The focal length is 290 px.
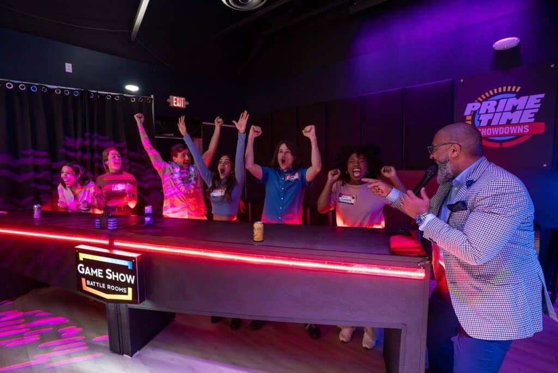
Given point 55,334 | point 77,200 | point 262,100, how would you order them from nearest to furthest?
point 55,334 < point 77,200 < point 262,100

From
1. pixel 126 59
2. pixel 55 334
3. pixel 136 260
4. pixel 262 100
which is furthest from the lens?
pixel 262 100

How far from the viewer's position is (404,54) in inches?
166

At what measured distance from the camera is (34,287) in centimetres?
337

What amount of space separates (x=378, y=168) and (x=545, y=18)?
2.57 meters

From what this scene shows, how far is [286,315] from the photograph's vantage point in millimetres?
1686

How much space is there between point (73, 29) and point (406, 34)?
4.56m

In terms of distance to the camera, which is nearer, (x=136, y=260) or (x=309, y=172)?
(x=136, y=260)

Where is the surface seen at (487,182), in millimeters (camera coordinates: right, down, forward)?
(893, -15, 1241)

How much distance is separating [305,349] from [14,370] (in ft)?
6.76

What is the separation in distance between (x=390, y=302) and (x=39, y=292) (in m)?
3.80

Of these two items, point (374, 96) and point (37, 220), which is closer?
point (37, 220)

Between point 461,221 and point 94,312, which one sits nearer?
point 461,221

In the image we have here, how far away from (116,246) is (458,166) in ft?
7.29

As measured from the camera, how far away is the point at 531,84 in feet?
10.5

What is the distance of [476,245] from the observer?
1.17 metres

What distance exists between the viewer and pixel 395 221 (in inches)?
162

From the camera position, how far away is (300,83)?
5.43m

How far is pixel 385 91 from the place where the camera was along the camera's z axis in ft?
14.1

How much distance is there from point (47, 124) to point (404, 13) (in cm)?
504

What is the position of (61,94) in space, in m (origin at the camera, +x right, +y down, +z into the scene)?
(-2.76, -1.17, 3.68)

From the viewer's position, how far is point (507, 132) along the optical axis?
337cm

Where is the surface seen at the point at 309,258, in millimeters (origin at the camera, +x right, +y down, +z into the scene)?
(167, 396, 1604)
